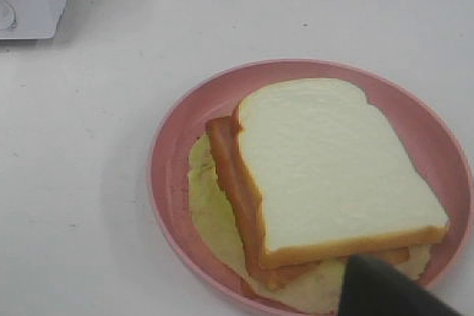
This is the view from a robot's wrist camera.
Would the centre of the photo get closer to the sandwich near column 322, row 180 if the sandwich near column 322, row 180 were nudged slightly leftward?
yes

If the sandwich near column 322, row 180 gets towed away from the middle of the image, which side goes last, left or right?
left

